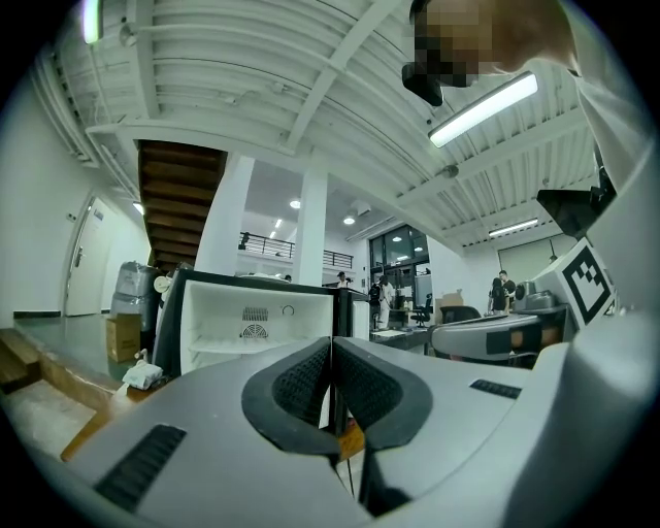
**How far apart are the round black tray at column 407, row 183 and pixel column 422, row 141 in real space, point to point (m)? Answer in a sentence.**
This photo doesn't show any round black tray.

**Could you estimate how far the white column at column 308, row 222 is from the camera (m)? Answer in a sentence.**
That's 1.44m.

